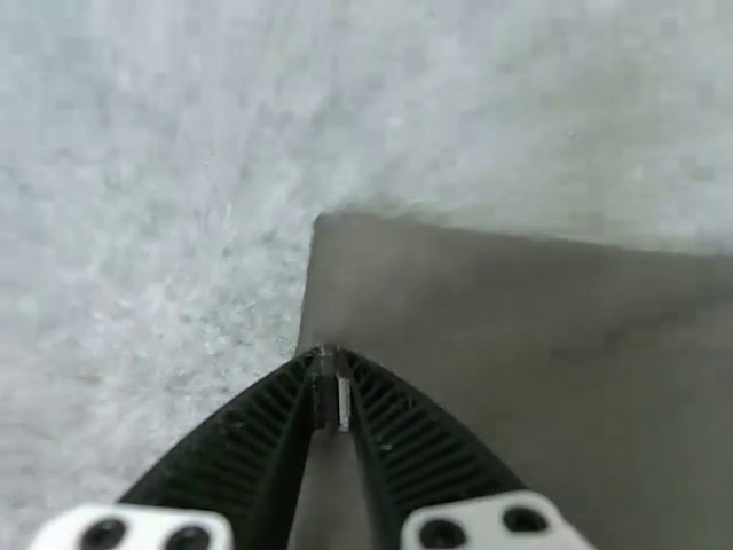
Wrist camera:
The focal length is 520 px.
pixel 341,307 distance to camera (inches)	5.5
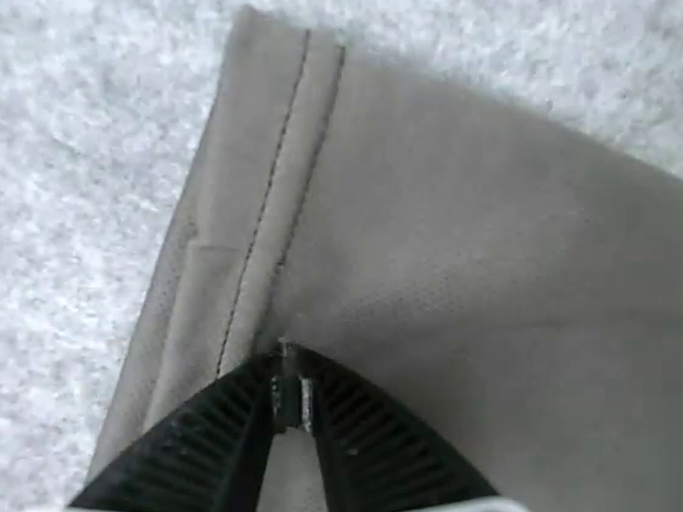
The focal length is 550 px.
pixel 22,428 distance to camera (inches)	4.8
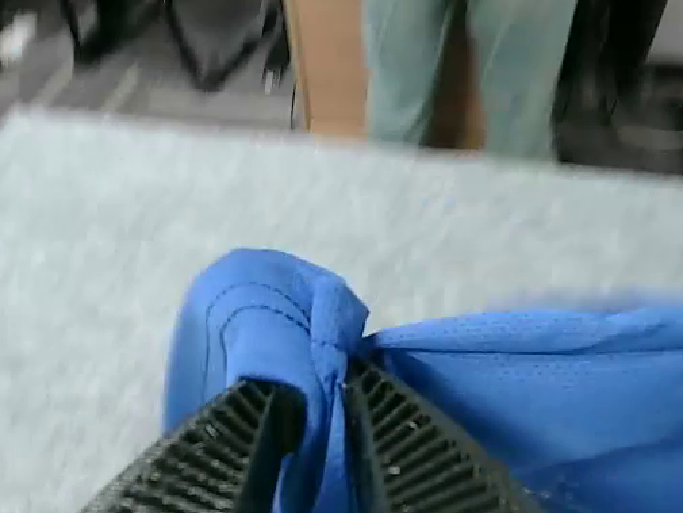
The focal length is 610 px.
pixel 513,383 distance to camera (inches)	5.5
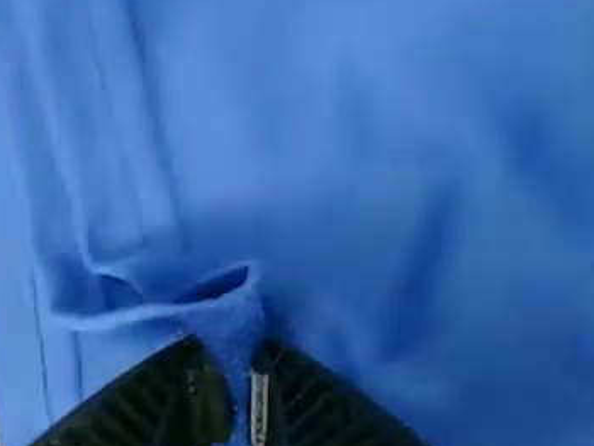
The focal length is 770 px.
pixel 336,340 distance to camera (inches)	5.3
